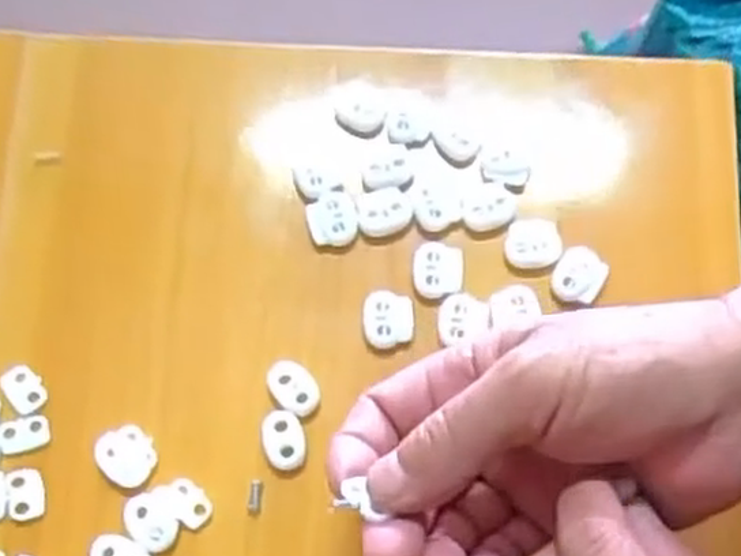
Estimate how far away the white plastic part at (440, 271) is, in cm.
38.8
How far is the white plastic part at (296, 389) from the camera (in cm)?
37.7
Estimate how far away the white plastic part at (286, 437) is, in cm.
37.1
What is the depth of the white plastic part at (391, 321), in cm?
38.4
